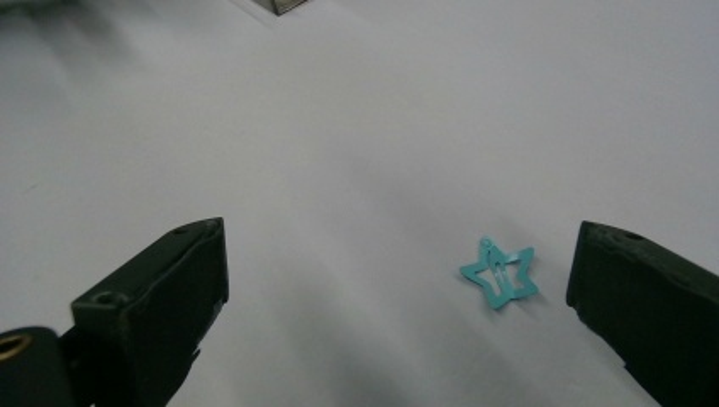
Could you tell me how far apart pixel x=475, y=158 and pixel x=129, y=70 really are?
~22.7 centimetres.
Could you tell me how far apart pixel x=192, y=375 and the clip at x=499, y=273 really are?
~11.5 centimetres.
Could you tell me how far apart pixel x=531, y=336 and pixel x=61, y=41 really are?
~35.7 centimetres.
